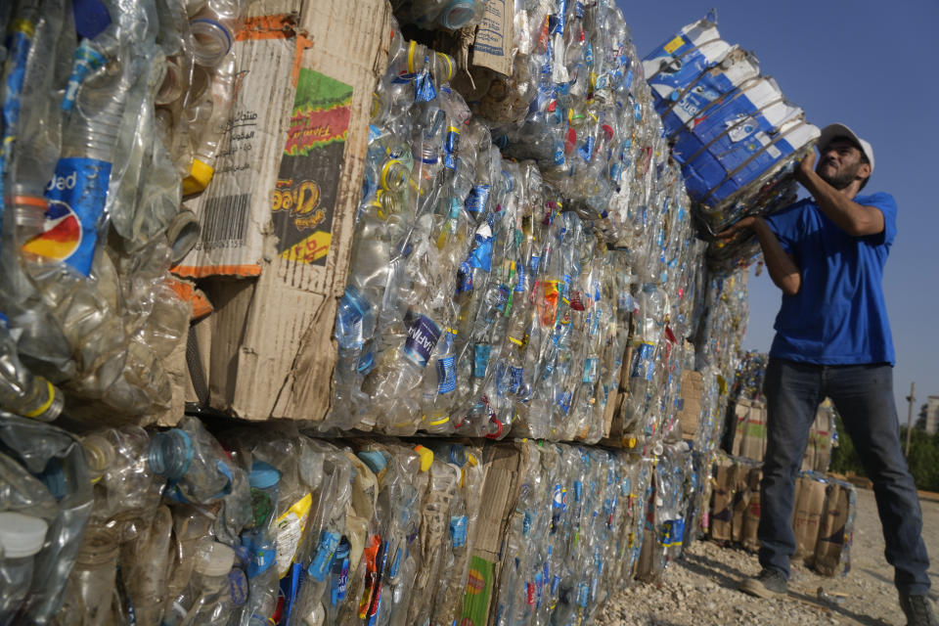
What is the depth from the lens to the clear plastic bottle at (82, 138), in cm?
59.4
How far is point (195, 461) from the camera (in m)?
0.736
